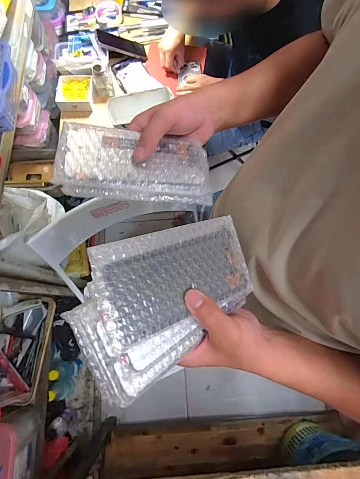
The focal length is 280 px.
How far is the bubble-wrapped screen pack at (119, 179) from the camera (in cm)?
32.7
